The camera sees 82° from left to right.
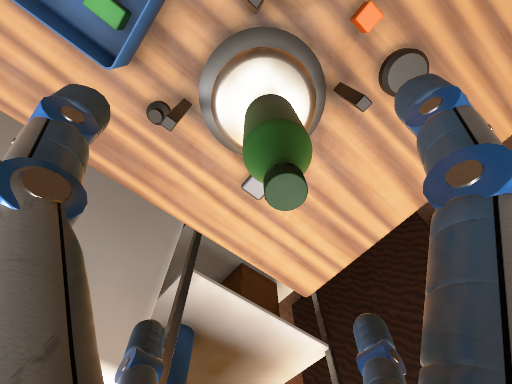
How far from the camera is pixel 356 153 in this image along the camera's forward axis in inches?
19.75

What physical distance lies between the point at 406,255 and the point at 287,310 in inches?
34.28

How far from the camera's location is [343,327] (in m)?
1.458

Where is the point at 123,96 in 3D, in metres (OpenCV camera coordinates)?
(-0.204, -0.147, 0.450)

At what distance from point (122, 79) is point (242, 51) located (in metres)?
0.194

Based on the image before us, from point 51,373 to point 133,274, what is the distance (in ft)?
2.148

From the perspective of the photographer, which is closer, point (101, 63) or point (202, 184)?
point (101, 63)

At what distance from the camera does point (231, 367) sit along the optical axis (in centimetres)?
100.7

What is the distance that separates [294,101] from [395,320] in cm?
123.6

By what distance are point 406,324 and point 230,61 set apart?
1288 millimetres

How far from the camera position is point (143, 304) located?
596 millimetres

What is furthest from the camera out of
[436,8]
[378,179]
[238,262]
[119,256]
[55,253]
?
[238,262]

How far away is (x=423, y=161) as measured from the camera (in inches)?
3.16

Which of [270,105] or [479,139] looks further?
[270,105]

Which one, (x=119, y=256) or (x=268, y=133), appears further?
(x=119, y=256)

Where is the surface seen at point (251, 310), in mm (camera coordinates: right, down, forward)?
(-13, 354, 874)

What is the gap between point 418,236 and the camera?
141.3 cm

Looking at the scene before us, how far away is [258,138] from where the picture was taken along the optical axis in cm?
25.8

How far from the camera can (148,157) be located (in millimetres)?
498

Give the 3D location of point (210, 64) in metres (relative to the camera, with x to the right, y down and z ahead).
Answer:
(-0.064, -0.179, 0.410)

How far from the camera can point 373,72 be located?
0.440 meters

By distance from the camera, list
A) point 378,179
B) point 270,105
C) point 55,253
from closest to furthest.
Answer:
1. point 55,253
2. point 270,105
3. point 378,179

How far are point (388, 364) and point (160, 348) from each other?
111mm
